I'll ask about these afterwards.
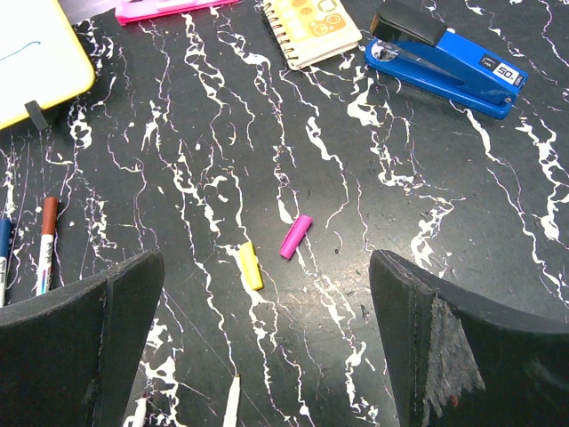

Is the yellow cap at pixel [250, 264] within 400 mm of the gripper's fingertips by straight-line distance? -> yes
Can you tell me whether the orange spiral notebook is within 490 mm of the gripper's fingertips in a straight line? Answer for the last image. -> yes
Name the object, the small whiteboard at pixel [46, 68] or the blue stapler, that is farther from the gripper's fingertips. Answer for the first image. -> small whiteboard
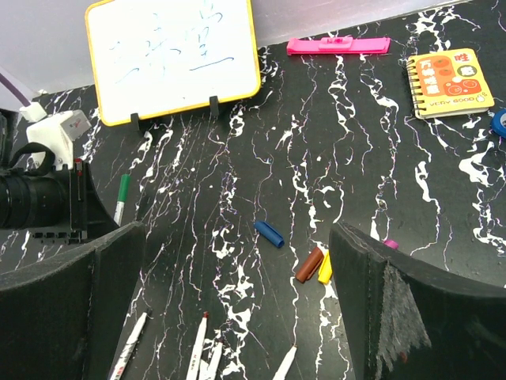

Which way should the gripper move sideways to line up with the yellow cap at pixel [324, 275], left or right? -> right
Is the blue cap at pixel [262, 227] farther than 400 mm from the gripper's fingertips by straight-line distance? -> no
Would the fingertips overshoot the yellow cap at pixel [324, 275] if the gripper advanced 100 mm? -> yes
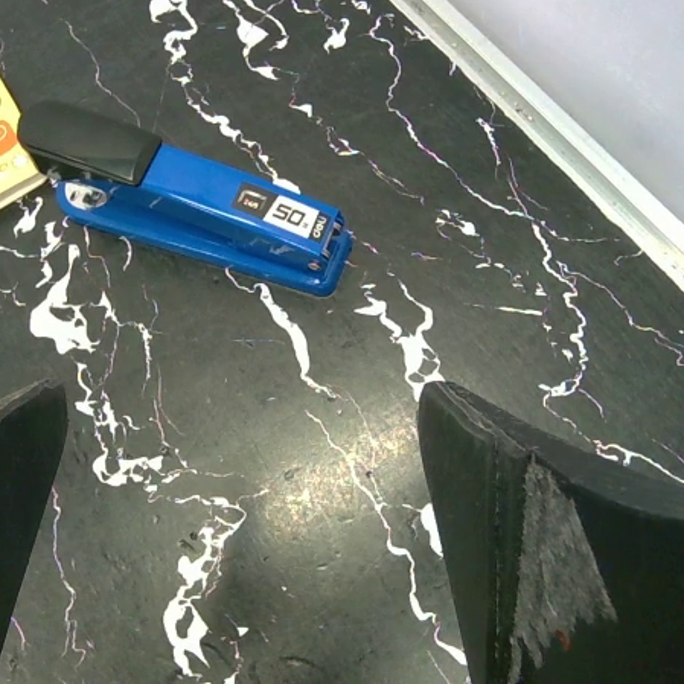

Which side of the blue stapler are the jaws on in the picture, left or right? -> right
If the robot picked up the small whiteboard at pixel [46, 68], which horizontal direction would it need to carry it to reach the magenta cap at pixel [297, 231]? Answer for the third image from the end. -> right
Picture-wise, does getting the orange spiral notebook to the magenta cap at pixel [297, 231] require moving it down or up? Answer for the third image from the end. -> down
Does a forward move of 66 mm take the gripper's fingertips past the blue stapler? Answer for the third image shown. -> no
